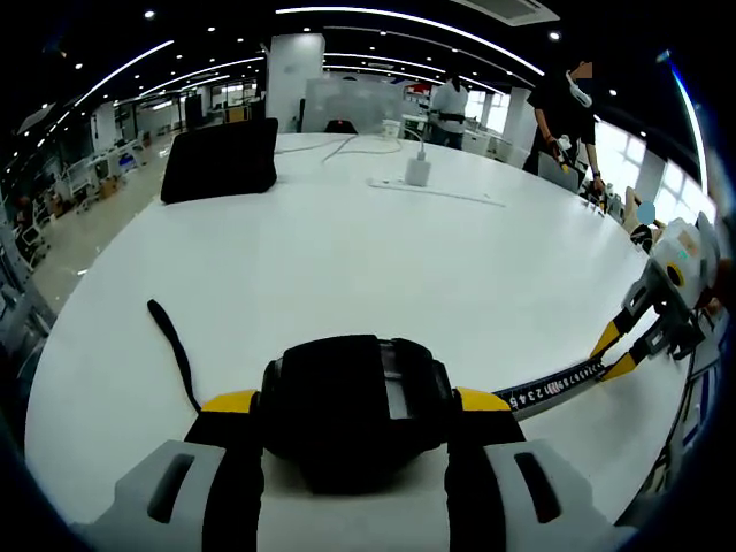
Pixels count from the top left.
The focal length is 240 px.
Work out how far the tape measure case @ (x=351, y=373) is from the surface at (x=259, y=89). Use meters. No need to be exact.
5.73 m
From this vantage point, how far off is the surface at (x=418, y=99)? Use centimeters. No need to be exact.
438 cm
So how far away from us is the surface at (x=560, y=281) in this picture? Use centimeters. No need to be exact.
28 cm
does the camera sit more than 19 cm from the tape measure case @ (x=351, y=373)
No
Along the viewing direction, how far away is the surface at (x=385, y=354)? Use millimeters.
85 mm
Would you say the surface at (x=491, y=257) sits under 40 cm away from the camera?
Yes
